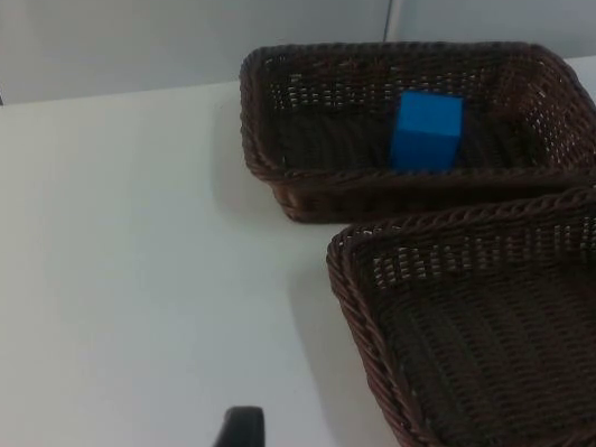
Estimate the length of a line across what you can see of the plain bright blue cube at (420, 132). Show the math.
Actual size ≈ 5.0 cm
Opposite edges: (395, 129), (459, 138)
Size in pixels = sqrt((459 - 395)^2 + (138 - 129)^2) = 65 px
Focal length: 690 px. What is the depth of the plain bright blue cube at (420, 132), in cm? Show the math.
Distance = focal length * actual size / size in pixels = 690 * 5.0 / 65 = 53.1 cm
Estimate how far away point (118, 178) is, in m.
0.62
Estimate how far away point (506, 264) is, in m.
0.52
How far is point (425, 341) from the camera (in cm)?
47.9
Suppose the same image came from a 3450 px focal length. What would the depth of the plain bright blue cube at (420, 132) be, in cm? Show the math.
Distance = focal length * actual size / size in pixels = 3450 * 5.0 / 65 = 265.4 cm
